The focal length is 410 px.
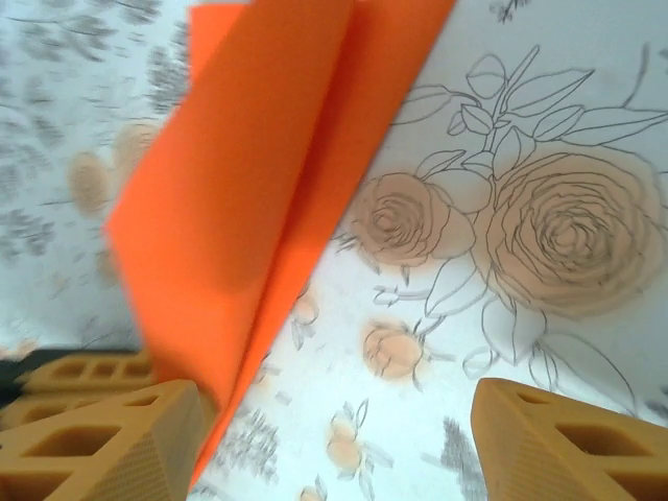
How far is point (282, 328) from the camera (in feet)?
0.470

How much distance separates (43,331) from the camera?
23.3 centimetres

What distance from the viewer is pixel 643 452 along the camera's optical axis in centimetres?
6.3

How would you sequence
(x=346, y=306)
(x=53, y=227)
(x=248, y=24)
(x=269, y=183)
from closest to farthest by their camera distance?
(x=248, y=24)
(x=269, y=183)
(x=346, y=306)
(x=53, y=227)

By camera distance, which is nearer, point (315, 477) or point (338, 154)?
point (338, 154)

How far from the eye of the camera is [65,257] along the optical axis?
0.206 metres

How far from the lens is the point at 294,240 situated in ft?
0.418

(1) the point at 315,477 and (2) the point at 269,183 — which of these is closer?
(2) the point at 269,183

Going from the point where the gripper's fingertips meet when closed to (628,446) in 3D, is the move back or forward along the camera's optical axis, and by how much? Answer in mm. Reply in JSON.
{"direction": "back", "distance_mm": 27}

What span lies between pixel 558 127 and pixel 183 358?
0.131 meters

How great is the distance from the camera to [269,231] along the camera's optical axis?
0.378 ft

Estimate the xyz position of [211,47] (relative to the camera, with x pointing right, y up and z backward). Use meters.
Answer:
(-0.040, 0.066, -0.133)

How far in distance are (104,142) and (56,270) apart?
0.084 m

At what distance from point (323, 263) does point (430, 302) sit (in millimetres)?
36

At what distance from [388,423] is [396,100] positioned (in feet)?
0.317

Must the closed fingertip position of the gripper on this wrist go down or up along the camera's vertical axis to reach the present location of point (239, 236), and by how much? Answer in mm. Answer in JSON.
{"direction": "up", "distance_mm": 38}

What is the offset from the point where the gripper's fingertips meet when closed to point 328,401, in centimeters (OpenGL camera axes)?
(-0.3, -1.7, -4.6)

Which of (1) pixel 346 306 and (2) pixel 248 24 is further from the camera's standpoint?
(1) pixel 346 306

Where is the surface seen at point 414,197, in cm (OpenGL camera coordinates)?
(2.2, 1.4, -11.1)

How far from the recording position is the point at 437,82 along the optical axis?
103 millimetres

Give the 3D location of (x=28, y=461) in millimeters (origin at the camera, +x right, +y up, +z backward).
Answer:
(-45, -31, -60)

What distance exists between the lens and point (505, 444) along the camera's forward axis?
79 mm

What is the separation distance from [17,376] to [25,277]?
109 mm

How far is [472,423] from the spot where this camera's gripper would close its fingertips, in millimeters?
32

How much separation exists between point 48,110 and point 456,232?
0.193 metres

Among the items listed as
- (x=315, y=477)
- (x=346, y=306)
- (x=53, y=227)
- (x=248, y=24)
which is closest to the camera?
(x=248, y=24)

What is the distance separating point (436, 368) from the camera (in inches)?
4.64
